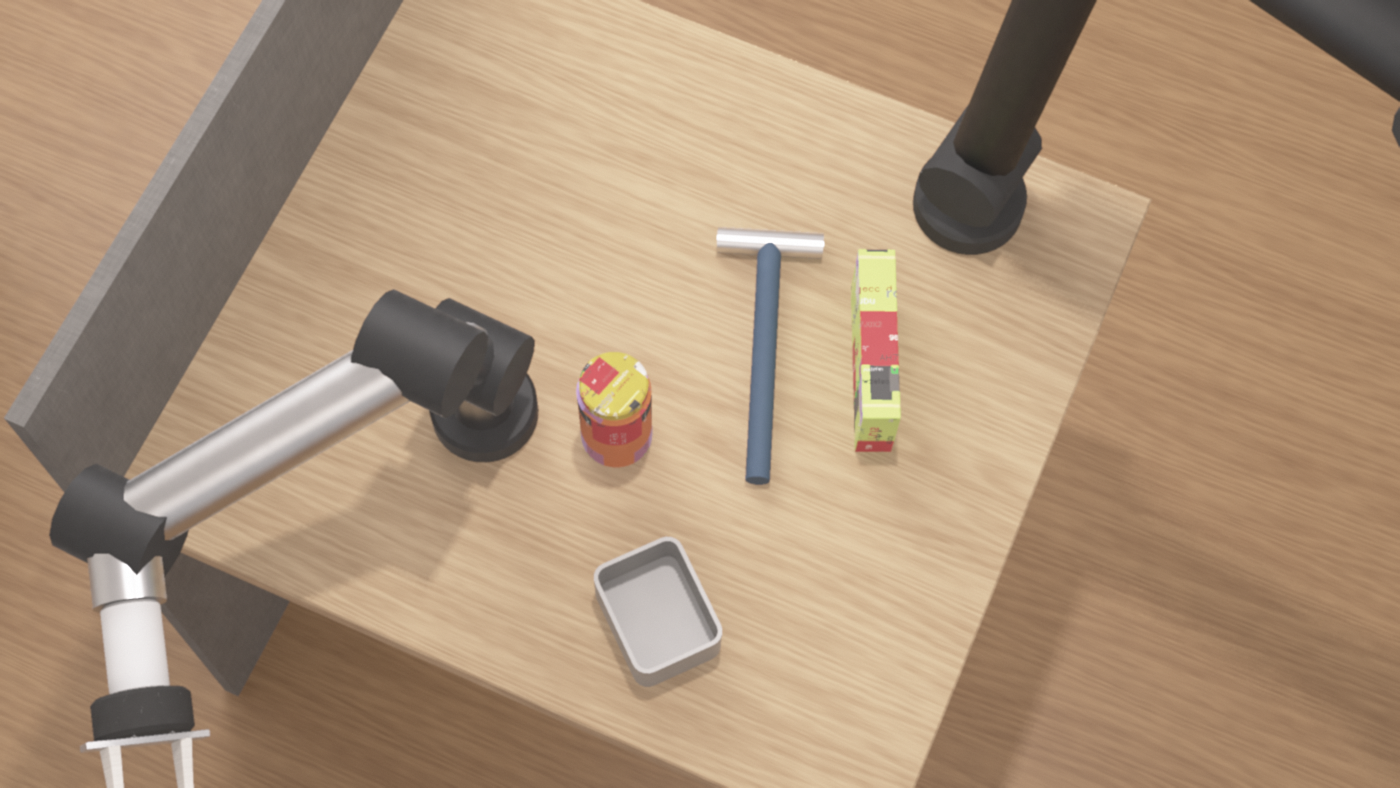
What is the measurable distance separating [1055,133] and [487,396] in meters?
1.390

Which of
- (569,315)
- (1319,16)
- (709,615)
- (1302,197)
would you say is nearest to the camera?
(1319,16)

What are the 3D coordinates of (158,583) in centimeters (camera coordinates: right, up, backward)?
(-47.0, -16.5, -178.0)

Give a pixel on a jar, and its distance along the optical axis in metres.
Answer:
(615,409), 1.924 metres

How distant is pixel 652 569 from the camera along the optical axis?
2008 millimetres

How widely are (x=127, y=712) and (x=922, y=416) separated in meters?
0.827

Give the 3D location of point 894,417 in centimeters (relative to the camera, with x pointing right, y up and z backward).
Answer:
(18.7, -2.3, -197.5)

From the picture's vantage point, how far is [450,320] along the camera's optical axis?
175.6 cm

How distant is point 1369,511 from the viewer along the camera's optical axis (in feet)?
9.204

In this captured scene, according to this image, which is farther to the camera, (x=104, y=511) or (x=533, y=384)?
(x=533, y=384)

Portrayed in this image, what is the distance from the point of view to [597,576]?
6.408 ft

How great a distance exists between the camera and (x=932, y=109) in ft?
9.953

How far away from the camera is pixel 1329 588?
276.3cm

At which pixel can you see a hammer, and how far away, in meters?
(765, 328), 2.083 meters

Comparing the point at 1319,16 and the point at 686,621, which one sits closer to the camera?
the point at 1319,16

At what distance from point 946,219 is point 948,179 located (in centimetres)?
8.8

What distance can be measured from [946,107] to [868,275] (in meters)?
1.068

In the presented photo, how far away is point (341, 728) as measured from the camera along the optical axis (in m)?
2.670

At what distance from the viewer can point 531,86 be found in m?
2.215
